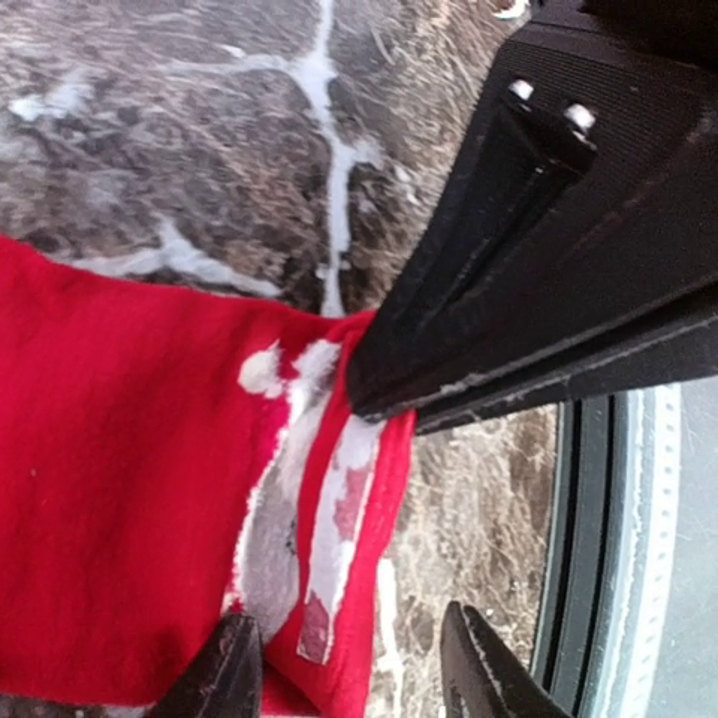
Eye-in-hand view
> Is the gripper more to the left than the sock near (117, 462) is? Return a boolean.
false
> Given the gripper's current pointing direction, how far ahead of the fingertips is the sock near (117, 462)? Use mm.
roughly 7 millimetres
